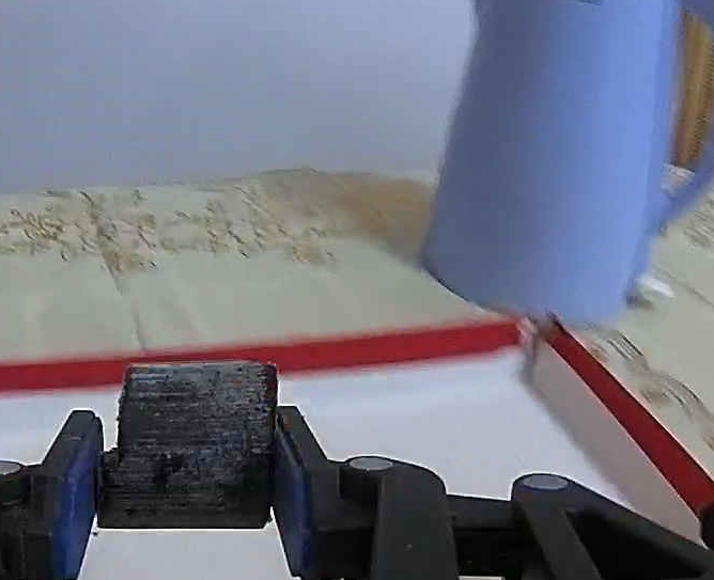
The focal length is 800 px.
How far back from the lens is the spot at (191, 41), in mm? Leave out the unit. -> 1053
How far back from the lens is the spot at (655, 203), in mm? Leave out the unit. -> 506
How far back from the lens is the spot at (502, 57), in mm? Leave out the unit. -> 468
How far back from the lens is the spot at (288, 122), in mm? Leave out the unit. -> 1113
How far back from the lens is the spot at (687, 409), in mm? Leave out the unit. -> 428
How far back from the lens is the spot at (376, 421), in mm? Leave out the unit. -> 373
